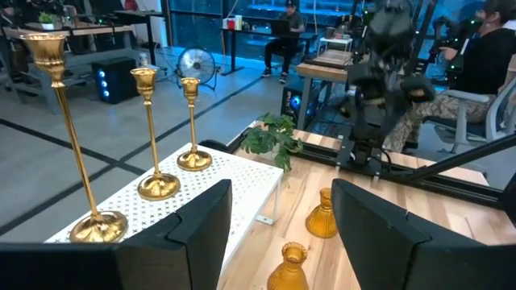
I need to line up with the white perforated platform. How far sideways, in cm?
left: 2 cm
How far does the TCP still need to travel forward to reach the level of the white perforated platform, in cm?
37 cm
